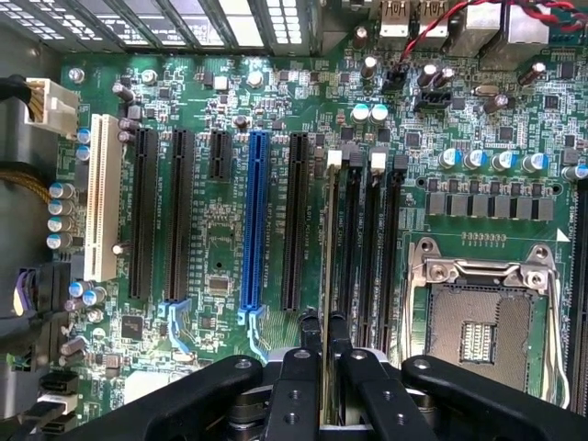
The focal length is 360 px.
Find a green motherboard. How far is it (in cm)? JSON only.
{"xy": [466, 216], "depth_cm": 18.2}
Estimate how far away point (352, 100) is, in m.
0.187
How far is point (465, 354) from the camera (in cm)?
18.1
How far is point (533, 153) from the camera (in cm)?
17.9
